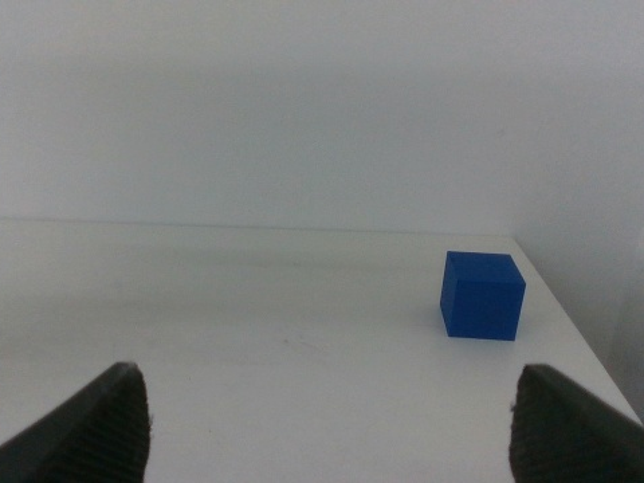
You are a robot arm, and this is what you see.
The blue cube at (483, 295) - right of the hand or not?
Yes.

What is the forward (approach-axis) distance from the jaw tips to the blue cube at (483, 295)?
Approx. 12.9 inches.

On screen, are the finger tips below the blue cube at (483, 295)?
Yes.

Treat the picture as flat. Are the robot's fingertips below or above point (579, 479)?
Above.

